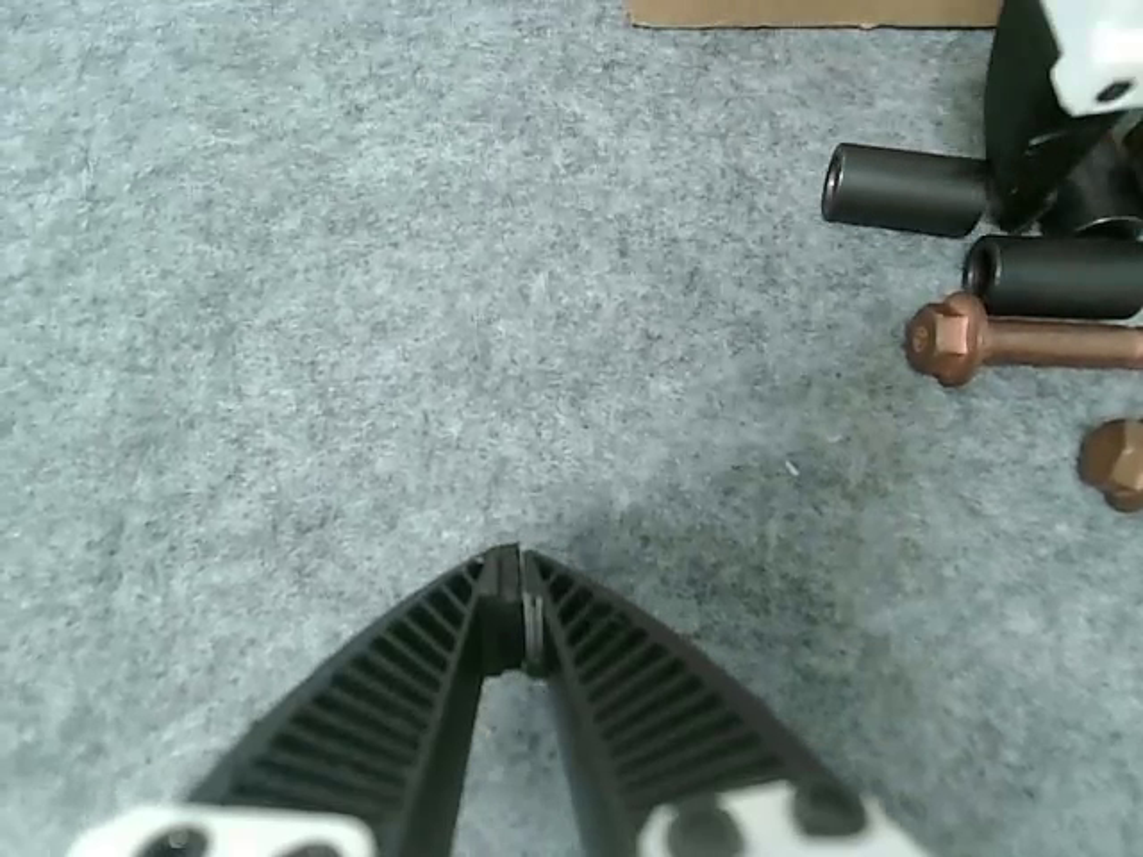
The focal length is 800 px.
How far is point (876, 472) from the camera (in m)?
0.177
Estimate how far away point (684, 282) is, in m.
0.197
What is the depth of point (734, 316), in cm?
19.3
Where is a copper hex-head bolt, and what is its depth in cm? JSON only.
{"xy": [1113, 447], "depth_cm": 16.6}
